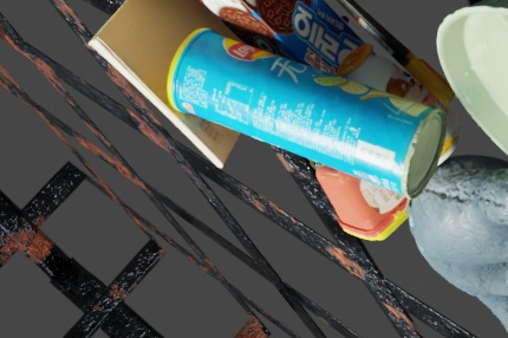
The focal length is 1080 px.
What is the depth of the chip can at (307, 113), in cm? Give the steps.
Edge pixels: (169, 67), (439, 162)
Physical span across the line of sight ≈ 21.9 cm
Span in the image = sqrt((439 - 169)^2 + (162 - 67)^2) = 286 px
Distance from the camera = focal length * physical span / span in the image = 1080 * 21.9 / 286 = 82.7 cm
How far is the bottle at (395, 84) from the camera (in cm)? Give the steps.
Edge pixels: (362, 61), (455, 144)
Physical span across the line of sight ≈ 9.9 cm
Span in the image = sqrt((455 - 362)^2 + (144 - 61)^2) = 125 px
Distance from the camera = focal length * physical span / span in the image = 1080 * 9.9 / 125 = 85.5 cm
